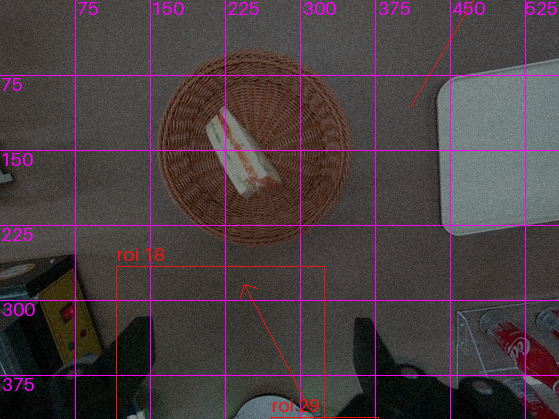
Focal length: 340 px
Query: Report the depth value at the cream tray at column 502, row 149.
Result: That's 558 millimeters.
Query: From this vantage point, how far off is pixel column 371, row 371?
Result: I'd say 118 millimeters.
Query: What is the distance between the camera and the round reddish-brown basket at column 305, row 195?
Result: Close to 568 millimeters.
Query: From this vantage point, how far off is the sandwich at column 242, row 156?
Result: The sandwich at column 242, row 156 sits about 465 millimeters away.
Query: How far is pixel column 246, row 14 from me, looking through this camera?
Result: Its depth is about 507 millimeters.
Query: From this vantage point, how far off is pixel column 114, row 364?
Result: 113 millimeters.
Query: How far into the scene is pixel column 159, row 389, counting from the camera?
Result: Close to 703 millimeters.
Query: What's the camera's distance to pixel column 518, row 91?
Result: Looks like 533 millimeters.
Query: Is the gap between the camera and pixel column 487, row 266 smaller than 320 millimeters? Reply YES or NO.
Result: NO.
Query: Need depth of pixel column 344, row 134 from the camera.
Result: I'd say 500 millimeters.
